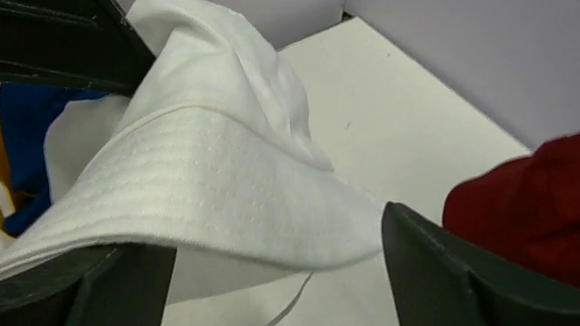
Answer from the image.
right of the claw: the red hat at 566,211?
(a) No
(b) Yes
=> b
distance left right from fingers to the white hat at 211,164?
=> 1.7 cm to the left.
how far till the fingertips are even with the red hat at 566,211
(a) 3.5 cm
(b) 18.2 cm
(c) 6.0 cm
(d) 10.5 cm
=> d
